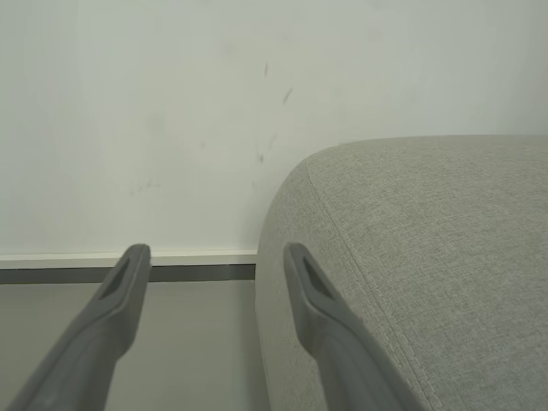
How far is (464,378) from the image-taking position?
150 mm

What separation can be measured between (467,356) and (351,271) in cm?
8.2

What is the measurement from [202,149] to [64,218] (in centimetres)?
26.0

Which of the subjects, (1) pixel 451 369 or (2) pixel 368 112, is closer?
(1) pixel 451 369

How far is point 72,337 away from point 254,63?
17.32 inches

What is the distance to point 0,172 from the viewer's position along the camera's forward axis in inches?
18.08

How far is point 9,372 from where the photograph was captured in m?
0.42

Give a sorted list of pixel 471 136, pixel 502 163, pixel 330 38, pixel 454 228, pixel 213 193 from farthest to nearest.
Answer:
pixel 213 193 > pixel 330 38 > pixel 471 136 > pixel 502 163 > pixel 454 228

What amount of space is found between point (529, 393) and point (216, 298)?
50.0cm

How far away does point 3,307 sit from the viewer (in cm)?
50.5

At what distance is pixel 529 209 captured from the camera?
0.24m

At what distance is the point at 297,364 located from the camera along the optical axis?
23.2 centimetres

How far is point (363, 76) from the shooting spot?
484 mm

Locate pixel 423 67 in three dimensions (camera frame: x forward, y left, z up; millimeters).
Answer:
(491, -197, 182)

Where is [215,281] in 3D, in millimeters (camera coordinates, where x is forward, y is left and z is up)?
(616, 110, -143)

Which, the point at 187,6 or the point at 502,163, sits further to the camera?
the point at 187,6

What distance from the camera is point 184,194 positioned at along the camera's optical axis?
52.5 cm

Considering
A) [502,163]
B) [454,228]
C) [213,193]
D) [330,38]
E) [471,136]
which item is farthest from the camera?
[213,193]

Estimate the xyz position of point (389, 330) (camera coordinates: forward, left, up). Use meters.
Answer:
(0.183, -0.063, -0.068)

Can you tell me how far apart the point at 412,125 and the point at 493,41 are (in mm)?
135

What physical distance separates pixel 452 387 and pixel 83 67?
49.4 centimetres

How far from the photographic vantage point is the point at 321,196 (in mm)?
300

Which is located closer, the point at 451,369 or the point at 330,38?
the point at 451,369
